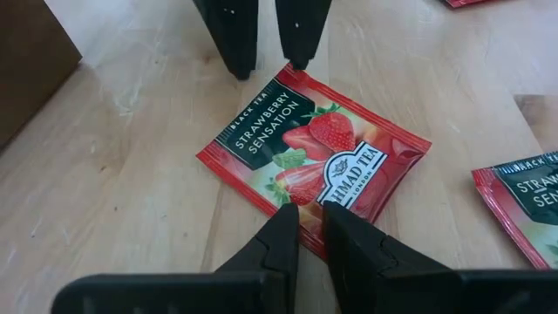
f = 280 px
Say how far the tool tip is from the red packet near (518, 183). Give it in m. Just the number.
0.082
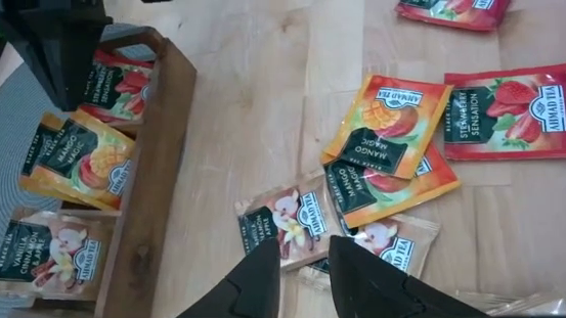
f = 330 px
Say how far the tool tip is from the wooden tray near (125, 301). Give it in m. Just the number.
0.188
